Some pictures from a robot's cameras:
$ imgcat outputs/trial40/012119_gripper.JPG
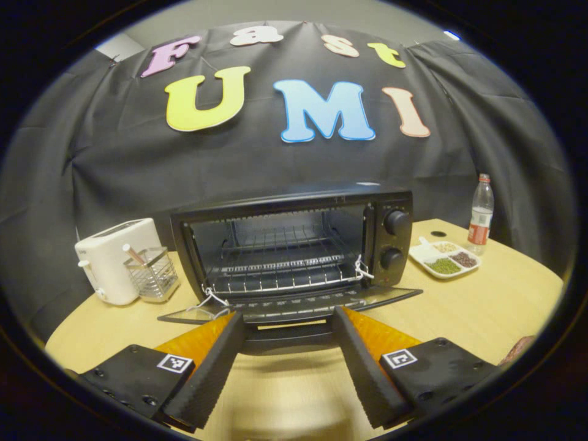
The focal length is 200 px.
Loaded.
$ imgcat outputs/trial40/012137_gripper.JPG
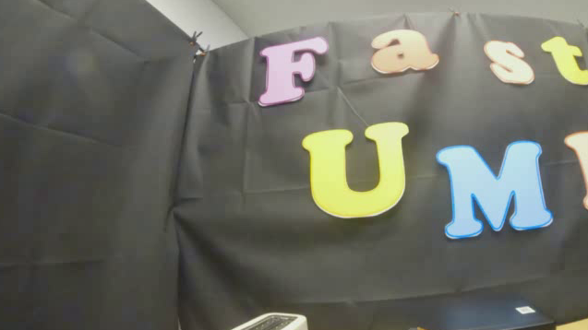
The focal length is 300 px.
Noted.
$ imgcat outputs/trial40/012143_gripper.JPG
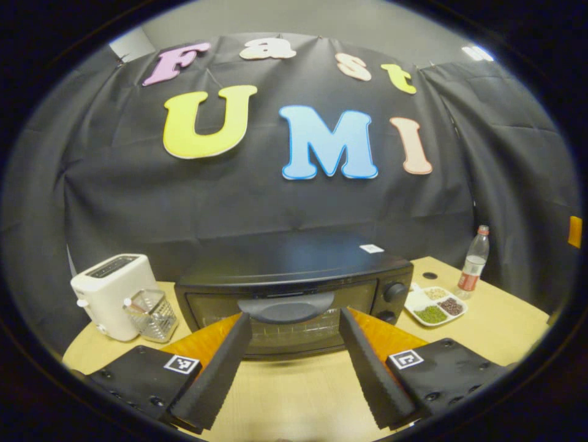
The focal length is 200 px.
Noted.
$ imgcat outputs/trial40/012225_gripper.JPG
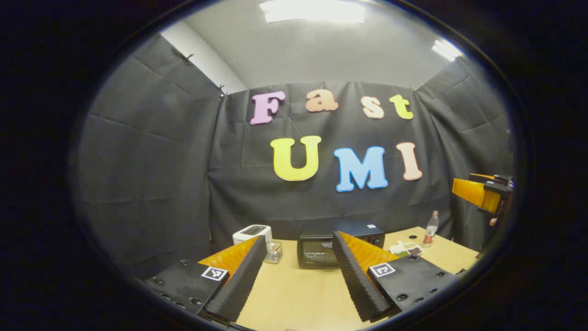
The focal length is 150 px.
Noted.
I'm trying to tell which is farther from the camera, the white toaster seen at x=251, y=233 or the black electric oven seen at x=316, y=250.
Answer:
the white toaster
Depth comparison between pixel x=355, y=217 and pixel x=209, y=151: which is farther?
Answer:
pixel x=209, y=151
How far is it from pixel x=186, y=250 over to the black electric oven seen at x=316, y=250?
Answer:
80cm
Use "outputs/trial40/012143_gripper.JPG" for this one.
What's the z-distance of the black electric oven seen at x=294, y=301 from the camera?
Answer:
22cm
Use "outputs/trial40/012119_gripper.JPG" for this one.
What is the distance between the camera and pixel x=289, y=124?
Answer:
60cm
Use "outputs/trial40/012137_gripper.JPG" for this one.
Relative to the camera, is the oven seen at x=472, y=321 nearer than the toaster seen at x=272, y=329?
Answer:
yep
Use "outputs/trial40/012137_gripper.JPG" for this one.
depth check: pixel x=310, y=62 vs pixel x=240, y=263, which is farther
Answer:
pixel x=310, y=62
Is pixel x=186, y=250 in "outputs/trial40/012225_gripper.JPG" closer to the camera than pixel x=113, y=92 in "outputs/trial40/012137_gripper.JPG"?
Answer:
yep
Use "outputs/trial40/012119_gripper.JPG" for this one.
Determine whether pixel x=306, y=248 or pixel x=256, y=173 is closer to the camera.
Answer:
pixel x=306, y=248
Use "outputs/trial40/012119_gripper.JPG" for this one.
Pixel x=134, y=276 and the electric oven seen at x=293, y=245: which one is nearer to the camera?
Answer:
pixel x=134, y=276
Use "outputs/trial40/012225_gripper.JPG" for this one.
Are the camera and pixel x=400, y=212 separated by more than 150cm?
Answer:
nope
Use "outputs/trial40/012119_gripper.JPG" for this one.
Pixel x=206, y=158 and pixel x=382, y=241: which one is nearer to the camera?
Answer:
pixel x=382, y=241
